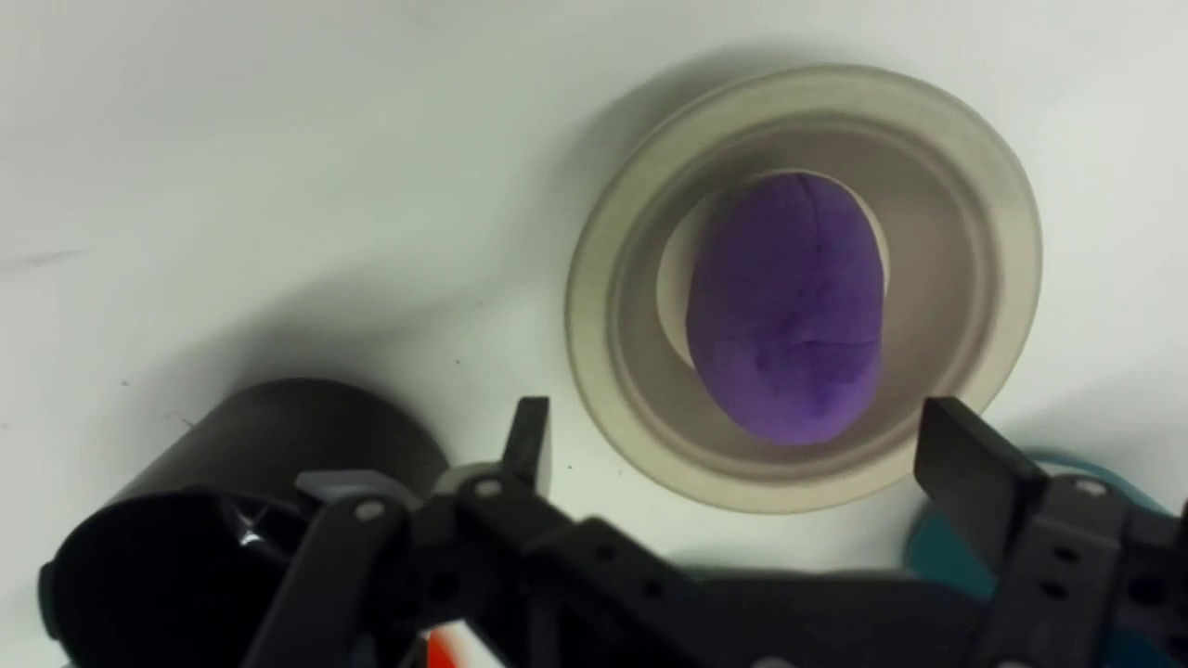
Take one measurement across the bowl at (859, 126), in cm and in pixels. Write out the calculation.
Actual span: about 16.0 cm
Edges: (614, 445), (987, 124)
Apparent span = sqrt((987 - 614)^2 + (445 - 124)^2) = 492 px
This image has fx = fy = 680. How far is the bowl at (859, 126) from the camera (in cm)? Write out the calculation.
Depth = focal length * actual span / apparent span = 680 * 16.0 / 492 = 22.1 cm
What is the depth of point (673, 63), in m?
0.228
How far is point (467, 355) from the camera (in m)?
0.267
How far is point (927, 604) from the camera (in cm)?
9.0
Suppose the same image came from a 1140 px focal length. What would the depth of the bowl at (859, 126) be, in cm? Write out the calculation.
Depth = focal length * actual span / apparent span = 1140 * 16.0 / 492 = 37.1 cm
